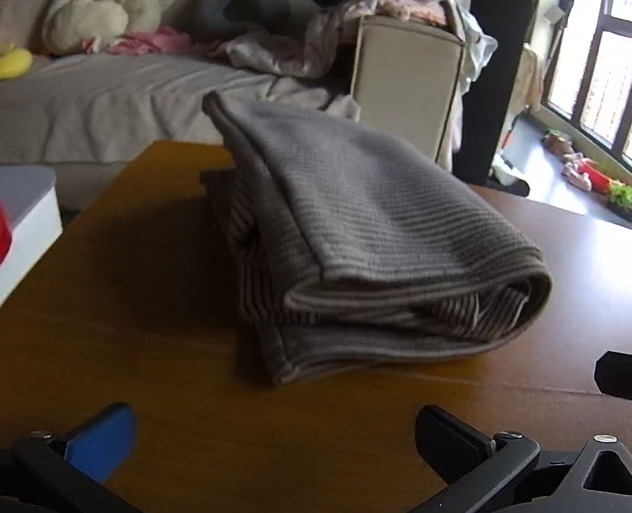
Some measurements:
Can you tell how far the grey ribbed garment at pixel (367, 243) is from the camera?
Approximately 19.3 cm.

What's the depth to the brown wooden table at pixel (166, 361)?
Roughly 19.2 cm from the viewpoint.

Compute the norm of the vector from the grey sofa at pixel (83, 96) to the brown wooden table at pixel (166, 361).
It comes to 102.6 cm.

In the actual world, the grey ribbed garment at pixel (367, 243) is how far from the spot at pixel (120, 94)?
Around 98.5 cm, point to point.

